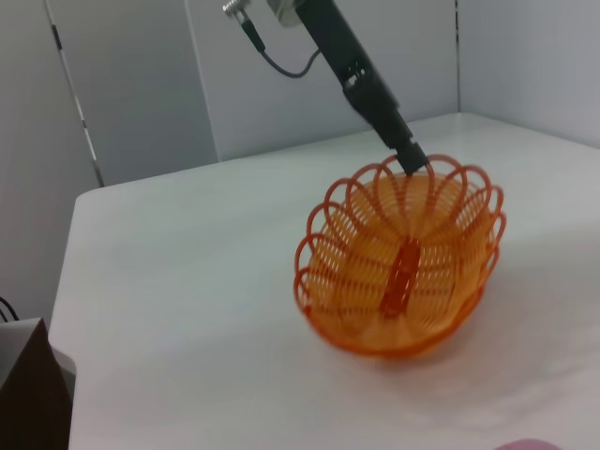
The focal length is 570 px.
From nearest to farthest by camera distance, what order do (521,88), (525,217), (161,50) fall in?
1. (525,217)
2. (521,88)
3. (161,50)

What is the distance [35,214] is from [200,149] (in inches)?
11.20

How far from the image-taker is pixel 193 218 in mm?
612

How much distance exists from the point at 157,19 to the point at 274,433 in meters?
0.723

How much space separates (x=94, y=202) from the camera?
718mm

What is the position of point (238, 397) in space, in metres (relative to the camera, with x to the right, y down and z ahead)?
(-0.038, 0.097, 0.322)

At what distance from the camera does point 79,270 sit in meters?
0.522

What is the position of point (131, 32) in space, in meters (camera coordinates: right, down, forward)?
(-0.257, -0.287, 0.845)

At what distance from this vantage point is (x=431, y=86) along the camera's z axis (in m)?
0.875

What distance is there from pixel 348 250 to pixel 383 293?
38 mm

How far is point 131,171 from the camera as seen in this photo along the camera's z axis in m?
0.919

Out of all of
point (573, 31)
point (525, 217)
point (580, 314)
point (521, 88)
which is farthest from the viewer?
point (521, 88)

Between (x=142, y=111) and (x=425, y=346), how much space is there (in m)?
0.697

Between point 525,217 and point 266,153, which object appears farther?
point 266,153

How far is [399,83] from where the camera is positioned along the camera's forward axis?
860 mm

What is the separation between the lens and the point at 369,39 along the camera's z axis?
823 millimetres

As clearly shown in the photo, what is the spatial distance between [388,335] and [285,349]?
67 millimetres

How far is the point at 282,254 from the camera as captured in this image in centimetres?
49.3

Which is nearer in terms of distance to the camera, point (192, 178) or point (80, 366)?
point (80, 366)

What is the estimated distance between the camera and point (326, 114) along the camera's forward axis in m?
0.846

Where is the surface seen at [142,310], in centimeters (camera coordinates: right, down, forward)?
(-12.4, 6.4, 43.3)

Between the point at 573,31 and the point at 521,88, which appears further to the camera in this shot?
the point at 521,88

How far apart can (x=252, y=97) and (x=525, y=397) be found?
0.612 m
